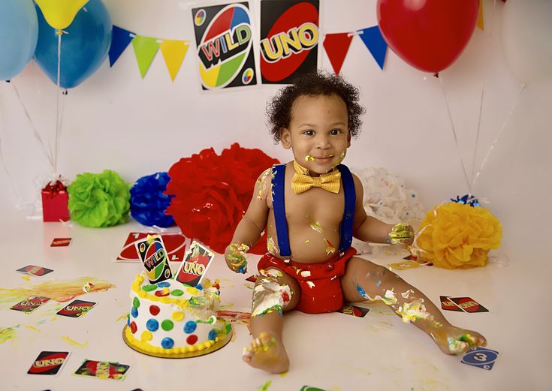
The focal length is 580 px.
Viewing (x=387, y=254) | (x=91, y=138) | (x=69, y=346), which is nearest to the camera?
(x=69, y=346)

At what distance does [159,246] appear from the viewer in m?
1.47

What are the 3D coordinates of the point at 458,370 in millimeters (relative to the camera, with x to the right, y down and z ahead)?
(392, 376, 1253)

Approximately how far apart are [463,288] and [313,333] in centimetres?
57

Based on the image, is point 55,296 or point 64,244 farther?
point 64,244

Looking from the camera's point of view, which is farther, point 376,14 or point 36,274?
point 376,14

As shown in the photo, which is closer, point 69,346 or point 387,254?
point 69,346

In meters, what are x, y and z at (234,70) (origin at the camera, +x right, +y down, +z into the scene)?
(-0.17, -0.50, 2.34)

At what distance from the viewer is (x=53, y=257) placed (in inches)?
75.5

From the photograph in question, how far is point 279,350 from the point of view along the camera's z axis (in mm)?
1226

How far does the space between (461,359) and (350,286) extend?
0.36 meters

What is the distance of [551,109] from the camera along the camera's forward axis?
210 centimetres

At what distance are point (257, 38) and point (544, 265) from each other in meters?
1.34

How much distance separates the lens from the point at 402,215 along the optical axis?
2.10 meters

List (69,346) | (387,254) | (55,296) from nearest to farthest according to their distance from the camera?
(69,346) < (55,296) < (387,254)

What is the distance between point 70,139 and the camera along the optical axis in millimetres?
2436

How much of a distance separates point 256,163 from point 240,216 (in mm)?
235

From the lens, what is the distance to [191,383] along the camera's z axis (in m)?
1.19

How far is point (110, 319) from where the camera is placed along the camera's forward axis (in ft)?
4.81

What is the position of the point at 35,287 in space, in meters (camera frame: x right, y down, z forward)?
(-0.68, 0.26, 1.65)

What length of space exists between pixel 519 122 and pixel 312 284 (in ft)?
3.81

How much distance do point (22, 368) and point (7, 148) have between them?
4.76ft

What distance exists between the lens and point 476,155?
7.43 feet
